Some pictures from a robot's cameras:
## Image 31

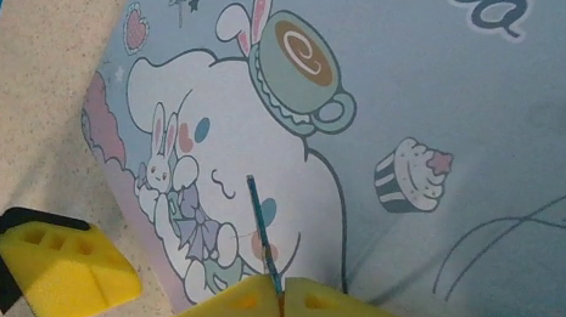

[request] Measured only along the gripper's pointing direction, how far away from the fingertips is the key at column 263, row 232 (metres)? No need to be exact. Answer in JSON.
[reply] {"value_m": 0.02}
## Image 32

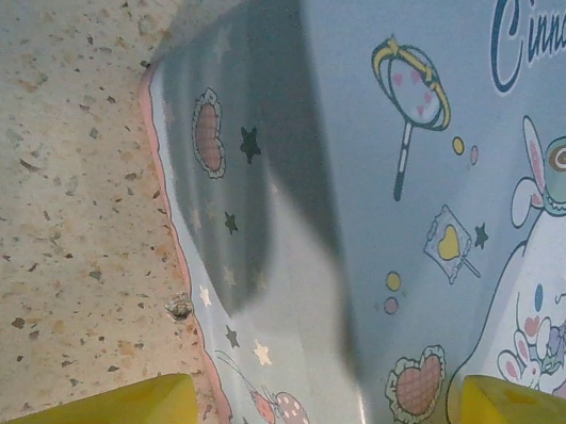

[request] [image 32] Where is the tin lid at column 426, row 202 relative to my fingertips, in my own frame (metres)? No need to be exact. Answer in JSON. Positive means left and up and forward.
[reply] {"left_m": -0.02, "up_m": 0.05, "forward_m": 0.00}
